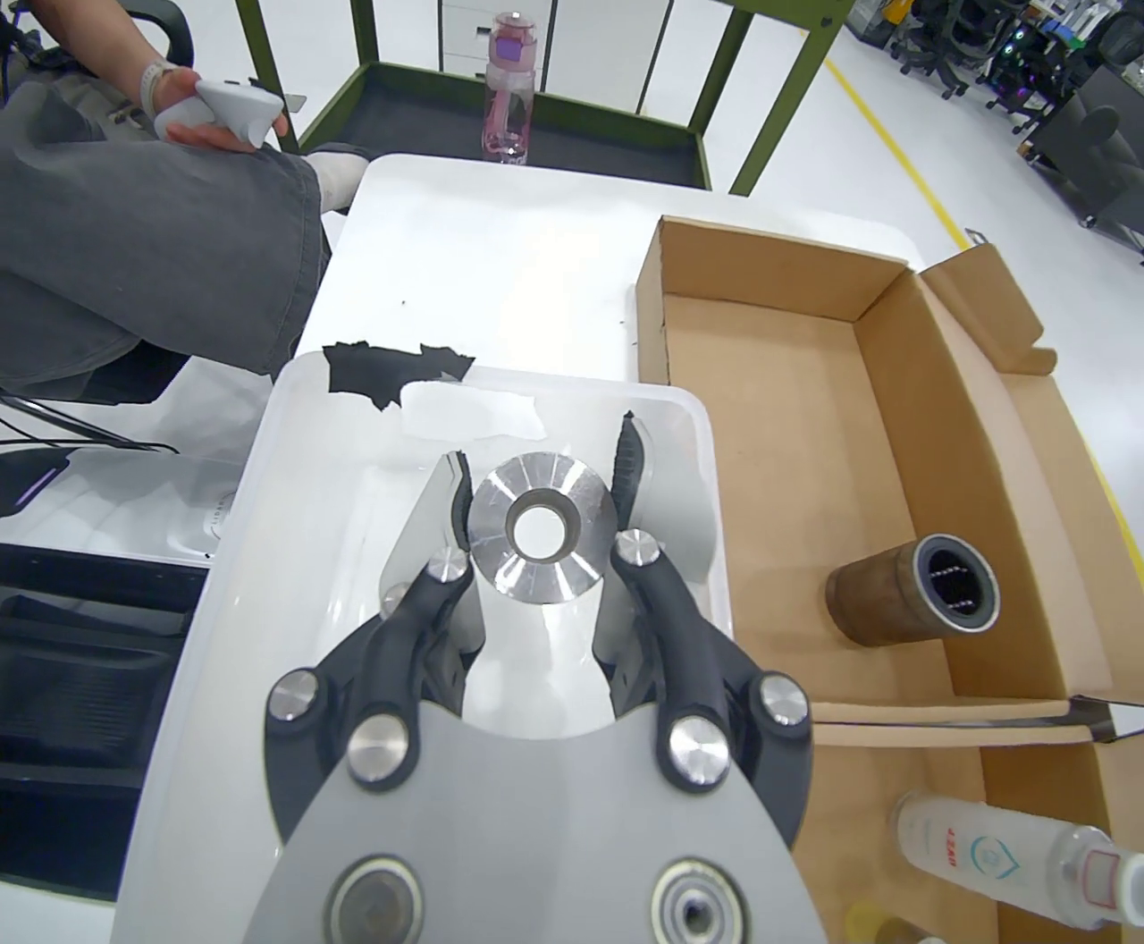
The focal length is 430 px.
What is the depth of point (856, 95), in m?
2.289
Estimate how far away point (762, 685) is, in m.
0.070
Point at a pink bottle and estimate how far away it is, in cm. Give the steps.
Pixel: (505, 80)
Edges: (486, 86), (534, 89)
Size in the image = √((534 − 486)² + (89 − 86)²) = 48 px
Real size ≈ 7.2 cm
Distance from the camera = focal length × real size / size in the image = 430 × 7.2 / 48 = 64.5 cm
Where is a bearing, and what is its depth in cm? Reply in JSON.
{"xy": [913, 592], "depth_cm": 20.4}
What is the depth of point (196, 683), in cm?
13.4
